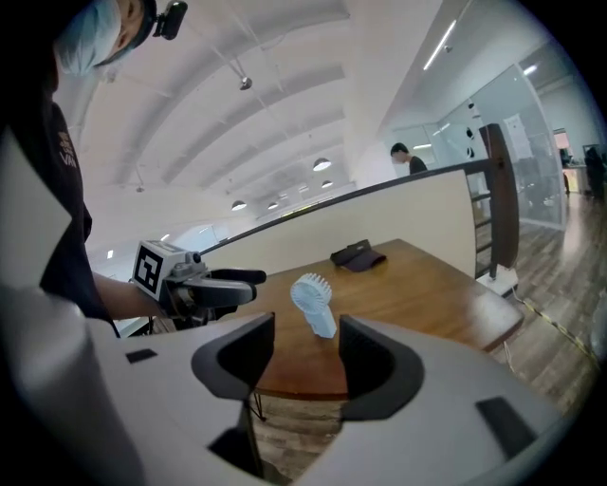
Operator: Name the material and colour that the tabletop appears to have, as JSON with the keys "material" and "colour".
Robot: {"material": "wood", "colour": "brown"}
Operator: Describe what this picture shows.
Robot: A wide-angle view from a gripper shows a light blue handheld fan and a dark item on a wooden table in an office-like room, with a masked person at the left beside another gripper.
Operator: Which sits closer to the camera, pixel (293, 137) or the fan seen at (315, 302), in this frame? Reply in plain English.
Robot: Closer: the fan seen at (315, 302)
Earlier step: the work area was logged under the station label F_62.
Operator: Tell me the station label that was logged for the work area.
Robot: The work area was logged under the station label F_62.
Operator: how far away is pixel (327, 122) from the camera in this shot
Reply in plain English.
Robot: The camera is 3.49 m from pixel (327, 122).
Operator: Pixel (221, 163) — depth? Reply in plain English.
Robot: I'd estimate 3.65 m.
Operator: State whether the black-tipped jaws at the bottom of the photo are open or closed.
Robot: The jaws are open, with a gap between them.
